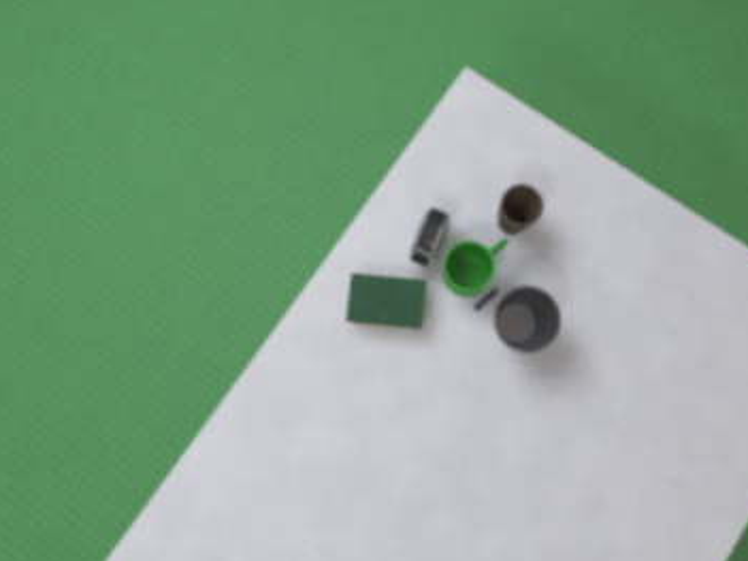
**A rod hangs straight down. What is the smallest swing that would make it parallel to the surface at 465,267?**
89°

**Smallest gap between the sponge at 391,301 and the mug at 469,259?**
2.7 cm

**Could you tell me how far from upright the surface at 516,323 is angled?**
90°

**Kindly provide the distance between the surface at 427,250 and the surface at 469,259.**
9.8 cm

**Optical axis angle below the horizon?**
81°

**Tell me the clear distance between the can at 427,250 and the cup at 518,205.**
6.9 cm

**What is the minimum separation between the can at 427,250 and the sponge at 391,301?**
1.8 cm

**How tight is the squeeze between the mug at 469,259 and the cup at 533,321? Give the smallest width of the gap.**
2.7 cm

